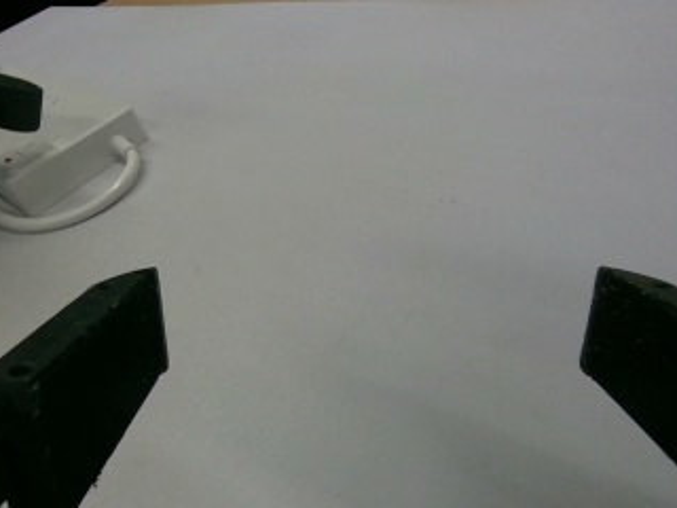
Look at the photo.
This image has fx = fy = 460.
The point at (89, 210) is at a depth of 24.4 cm.
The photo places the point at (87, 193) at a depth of 26.2 cm.
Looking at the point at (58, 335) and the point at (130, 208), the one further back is the point at (130, 208).
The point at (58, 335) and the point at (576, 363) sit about 14.0 cm from each other.
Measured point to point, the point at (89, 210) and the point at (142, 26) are 32.2 cm apart.
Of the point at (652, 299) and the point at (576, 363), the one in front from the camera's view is the point at (652, 299).
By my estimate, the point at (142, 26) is 47.4 cm from the camera.
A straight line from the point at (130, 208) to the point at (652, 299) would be 24.0 cm long.
